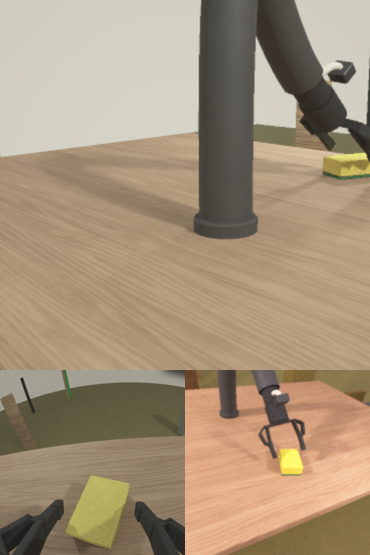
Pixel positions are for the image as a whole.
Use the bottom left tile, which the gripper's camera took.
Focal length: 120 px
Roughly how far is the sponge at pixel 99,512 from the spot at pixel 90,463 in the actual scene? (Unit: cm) 12.9 centimetres
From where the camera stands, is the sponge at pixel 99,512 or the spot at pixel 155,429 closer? the sponge at pixel 99,512
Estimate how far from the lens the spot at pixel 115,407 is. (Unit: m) 1.997 metres
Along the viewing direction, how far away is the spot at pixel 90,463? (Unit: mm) 265 millimetres
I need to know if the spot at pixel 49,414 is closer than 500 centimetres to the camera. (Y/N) Y
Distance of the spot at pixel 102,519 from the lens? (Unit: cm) 14.5 centimetres
